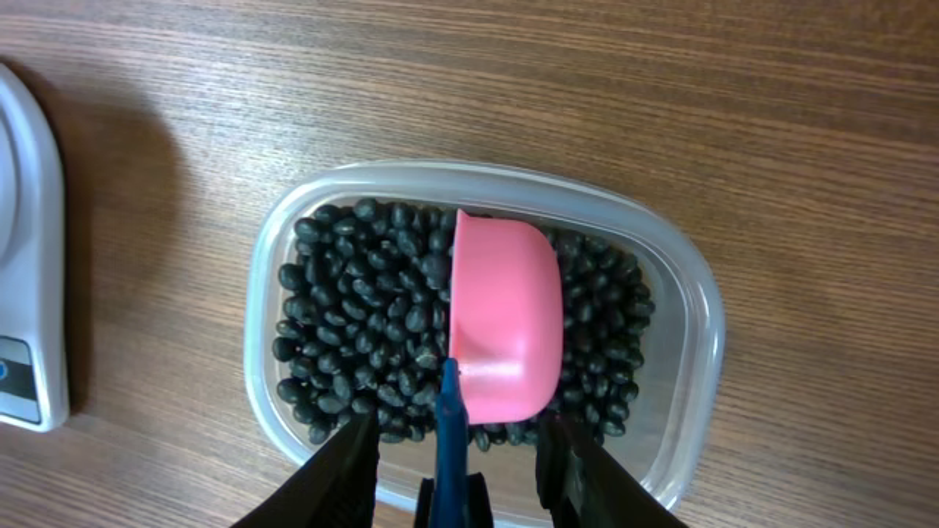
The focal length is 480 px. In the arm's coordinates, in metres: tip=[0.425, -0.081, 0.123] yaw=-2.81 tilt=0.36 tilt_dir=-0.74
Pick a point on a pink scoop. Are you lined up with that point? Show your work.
Pink scoop: pixel (506, 310)
Where the gripper would land: (494, 361)
Offset right in the picture ~ 0.003 m
Offset up in the picture ~ 0.015 m
Picture right, in the arm's axes = (cos(yaw), sin(yaw)) = (cos(-2.81), sin(-2.81)) = (-0.946, -0.326)
Picture up, in the arm's axes = (-sin(yaw), cos(yaw)) = (0.326, -0.946)
Move = offset right * picture right + offset up * picture up = 0.003 * (-0.946, -0.326) + 0.015 * (0.326, -0.946) = (0.002, -0.015) m
Target = tip + move = (0.425, -0.081) + (0.002, -0.015) = (0.427, -0.096) m
Distance to move = sqrt(0.002**2 + (-0.015)**2) = 0.015 m
Lined up (within 0.02 m)? 0.015 < 0.02, so yes
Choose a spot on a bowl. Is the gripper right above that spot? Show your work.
Bowl: pixel (539, 198)
Where the gripper would land: (494, 361)
Offset right in the picture ~ 0.012 m
Offset up in the picture ~ 0.049 m
Picture right, in the arm's axes = (cos(yaw), sin(yaw)) = (cos(-2.81), sin(-2.81)) = (-0.946, -0.326)
Picture up, in the arm's axes = (-sin(yaw), cos(yaw)) = (0.326, -0.946)
Move = offset right * picture right + offset up * picture up = 0.012 * (-0.946, -0.326) + 0.049 * (0.326, -0.946) = (0.005, -0.050) m
Target = tip + move = (0.425, -0.081) + (0.005, -0.050) = (0.430, -0.131) m
Distance to move = sqrt(0.005**2 + (-0.050)**2) = 0.050 m
Lined up (within 0.02 m)? 0.050 >= 0.02, so no
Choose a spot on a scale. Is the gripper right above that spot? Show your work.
Scale: pixel (34, 386)
Where the gripper would land: (494, 361)
Offset right in the picture ~ -0.279 m
Offset up in the picture ~ -0.060 m
Picture right, in the arm's axes = (cos(yaw), sin(yaw)) = (cos(-2.81), sin(-2.81)) = (-0.946, -0.326)
Picture up, in the arm's axes = (-sin(yaw), cos(yaw)) = (0.326, -0.946)
Move = offset right * picture right + offset up * picture up = -0.279 * (-0.946, -0.326) + (-0.060) * (0.326, -0.946) = (0.244, 0.148) m
Target = tip + move = (0.425, -0.081) + (0.244, 0.148) = (0.669, 0.067) m
Distance to move = sqrt(0.244**2 + 0.148**2) = 0.285 m
Lined up (within 0.02 m)? 0.285 >= 0.02, so no
